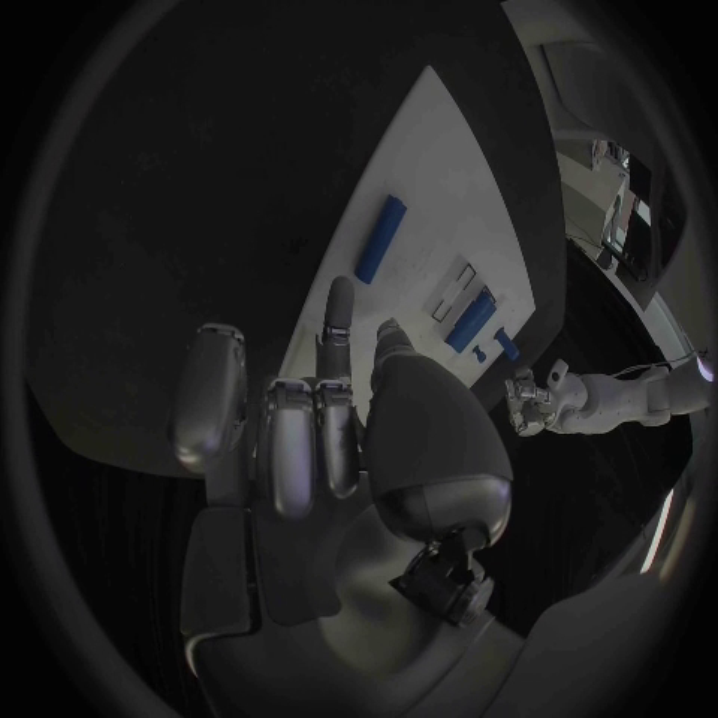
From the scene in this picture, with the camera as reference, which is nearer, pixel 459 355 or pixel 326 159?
pixel 326 159

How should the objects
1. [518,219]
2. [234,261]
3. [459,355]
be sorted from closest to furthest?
[234,261], [518,219], [459,355]

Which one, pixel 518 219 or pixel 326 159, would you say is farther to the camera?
pixel 518 219

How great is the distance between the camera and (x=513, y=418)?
1.002 ft

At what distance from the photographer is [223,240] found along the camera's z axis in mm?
105

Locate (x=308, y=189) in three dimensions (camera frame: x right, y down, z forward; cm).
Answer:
(-2.8, -8.4, 10.6)

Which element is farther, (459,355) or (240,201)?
(459,355)

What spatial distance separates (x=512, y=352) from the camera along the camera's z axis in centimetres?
24.6

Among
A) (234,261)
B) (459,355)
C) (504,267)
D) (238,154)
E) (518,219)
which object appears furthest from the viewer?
(459,355)

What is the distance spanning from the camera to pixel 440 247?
0.518 ft

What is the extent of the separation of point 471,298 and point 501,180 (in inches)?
4.10

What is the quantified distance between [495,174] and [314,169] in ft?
0.54

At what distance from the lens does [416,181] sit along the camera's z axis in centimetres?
11.8

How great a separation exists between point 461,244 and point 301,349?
167 millimetres

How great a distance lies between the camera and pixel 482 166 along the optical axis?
0.399 feet

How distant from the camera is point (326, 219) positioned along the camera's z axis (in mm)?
120

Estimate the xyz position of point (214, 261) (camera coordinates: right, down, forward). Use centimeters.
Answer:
(-9.3, -5.2, 11.0)

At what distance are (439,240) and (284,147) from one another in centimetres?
13.1

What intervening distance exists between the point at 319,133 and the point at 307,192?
3.0cm

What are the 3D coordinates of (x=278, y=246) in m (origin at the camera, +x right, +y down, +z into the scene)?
(-0.050, -0.060, 0.121)

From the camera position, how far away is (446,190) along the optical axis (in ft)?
0.42

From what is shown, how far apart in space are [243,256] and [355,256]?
0.08 meters

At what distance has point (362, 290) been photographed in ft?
0.52
